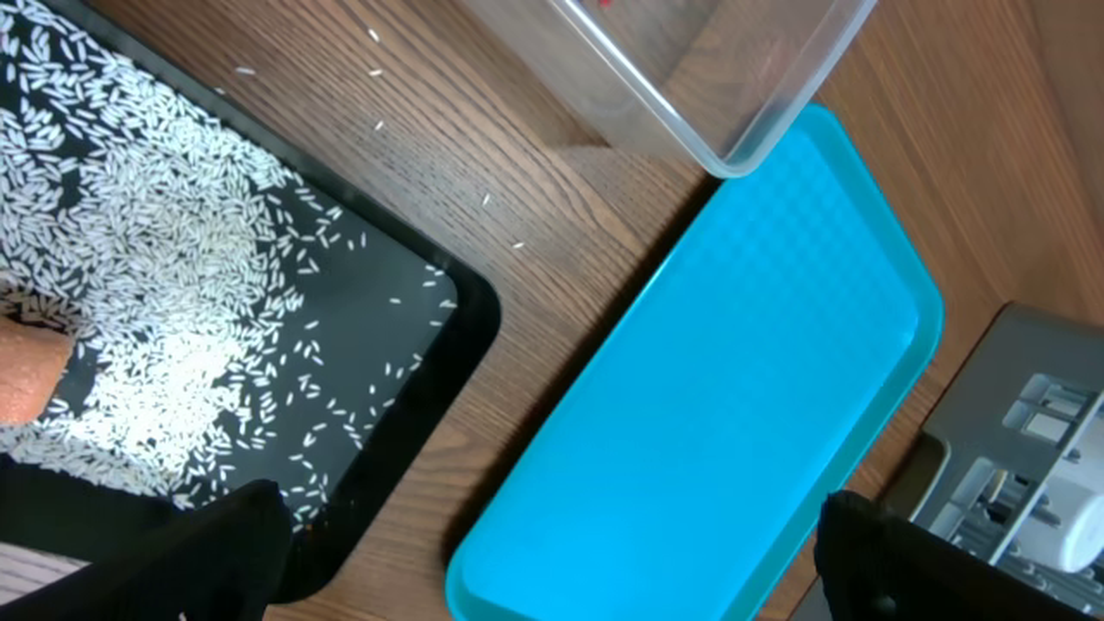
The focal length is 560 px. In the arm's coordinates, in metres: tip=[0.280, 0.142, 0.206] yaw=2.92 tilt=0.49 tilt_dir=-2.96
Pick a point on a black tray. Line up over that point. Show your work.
Black tray: pixel (71, 518)
Going straight down, the gripper lands at: (363, 274)
Error right in the image ~ -0.128 m
Error up in the image ~ -0.091 m
Image right, in the arm's axes = (cos(yaw), sin(yaw)) = (cos(2.92), sin(2.92)) = (-0.976, 0.220)
Image up, in the arm's axes = (-sin(yaw), cos(yaw)) = (-0.220, -0.976)
Move = error right * image right + error up * image up = -0.128 * (-0.976, 0.220) + (-0.091) * (-0.220, -0.976) = (0.145, 0.061) m
New position = tip + move = (0.280, 0.142) + (0.145, 0.061) = (0.425, 0.203) m
Distance to move = sqrt(0.145**2 + 0.061**2) = 0.157 m
Lined up already (within 0.02 m)? 0.157 >= 0.02, so no
